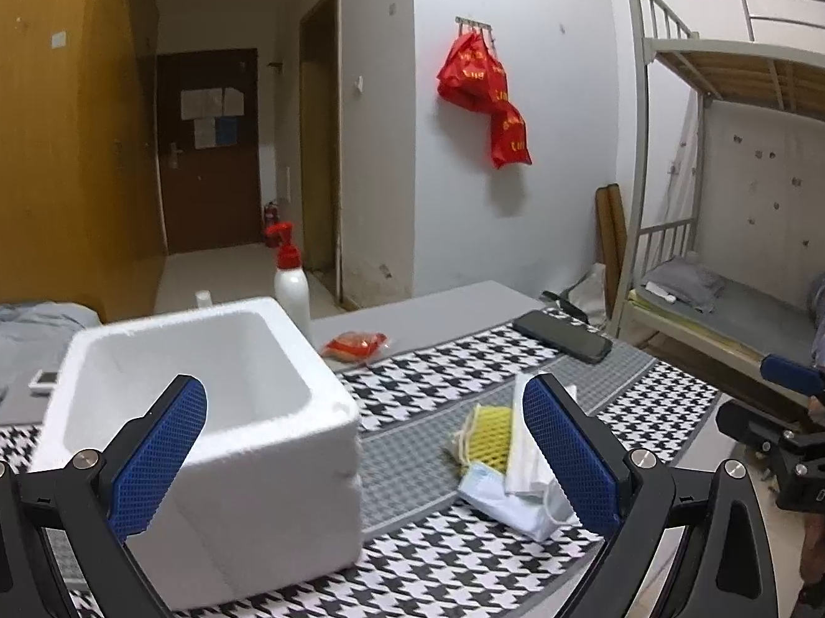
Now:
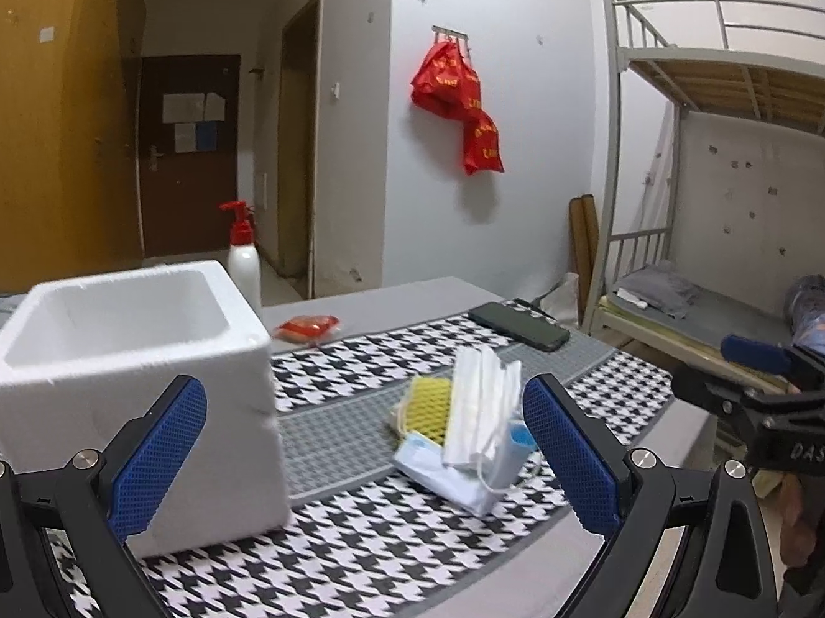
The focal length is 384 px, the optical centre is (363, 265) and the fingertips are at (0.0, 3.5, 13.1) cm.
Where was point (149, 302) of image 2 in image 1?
[202, 344]
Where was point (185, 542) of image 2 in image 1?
[259, 586]
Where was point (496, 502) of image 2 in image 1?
[555, 527]
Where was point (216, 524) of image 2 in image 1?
[293, 570]
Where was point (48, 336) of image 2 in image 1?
[93, 387]
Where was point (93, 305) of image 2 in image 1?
[141, 350]
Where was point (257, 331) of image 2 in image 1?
[342, 400]
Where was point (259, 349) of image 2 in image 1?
[350, 423]
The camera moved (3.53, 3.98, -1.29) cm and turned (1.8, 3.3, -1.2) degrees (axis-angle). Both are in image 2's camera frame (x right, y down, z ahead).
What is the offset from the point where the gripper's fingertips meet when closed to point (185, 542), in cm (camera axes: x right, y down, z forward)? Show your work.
Match in image 1: (259, 586)
Lens distortion: too large to triangulate
Depth by eye ≈ 19.1 cm
Right of the camera ≈ -12.2 cm
Down from the camera ≈ 19.1 cm
Offset = (right, down, depth) - fingertips = (-12.2, 19.1, 19.1) - (0.0, 3.5, 13.1) = (-12.2, 15.6, 6.0) cm
Would the fingertips close on that exact spot? no
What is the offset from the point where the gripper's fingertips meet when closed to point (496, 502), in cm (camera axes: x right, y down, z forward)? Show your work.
Match in image 1: (555, 527)
Lens distortion: too large to triangulate
Depth by eye ≈ 23.8 cm
Right of the camera ≈ 10.1 cm
Down from the camera ≈ 18.0 cm
Offset = (right, down, depth) - fingertips = (10.1, 18.0, 23.8) - (0.0, 3.5, 13.1) = (10.1, 14.5, 10.7) cm
Would the fingertips close on that exact spot? no
